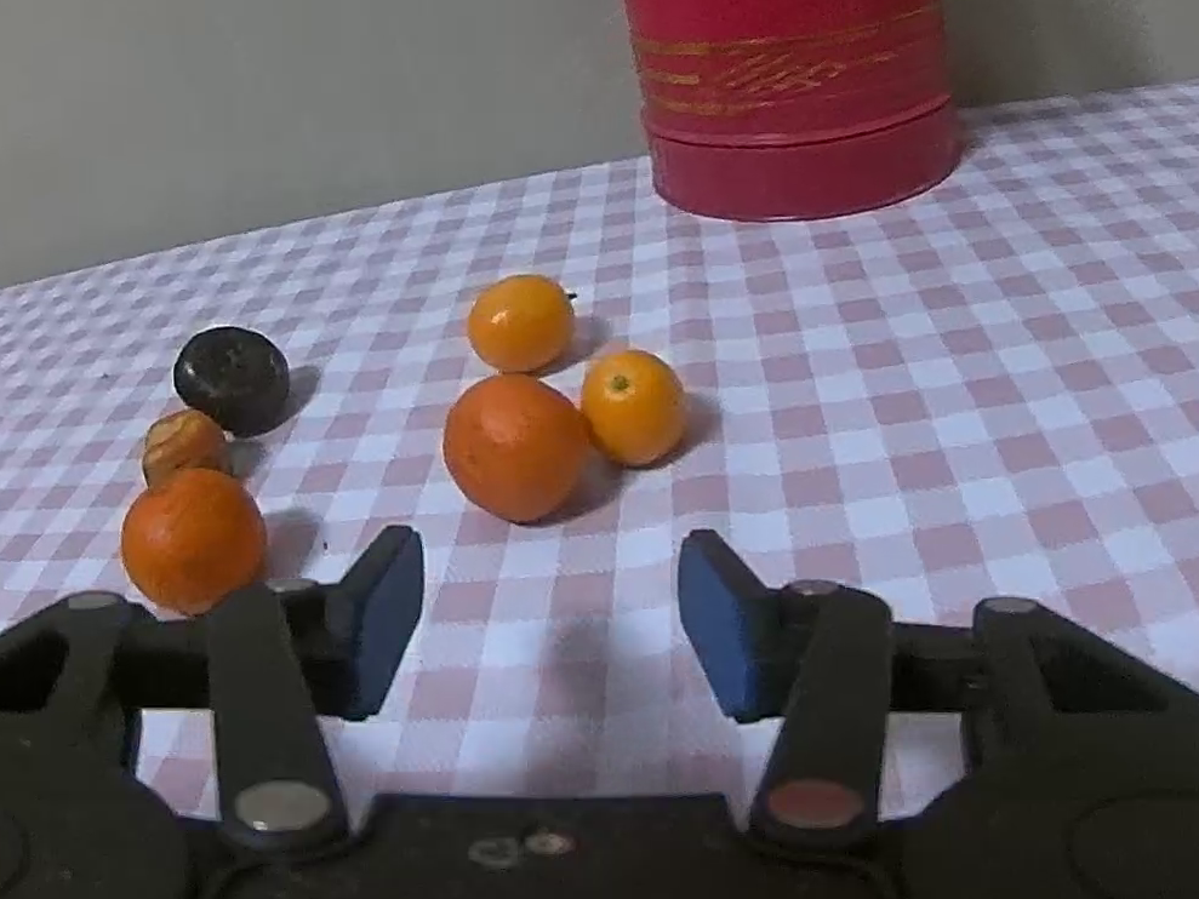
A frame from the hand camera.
required jaw opening for the tangerine @ <515, 439>: 4 centimeters.
closer to camera (the dark fruit @ <233, 372> vs the tangerine @ <515, 439>): The tangerine.
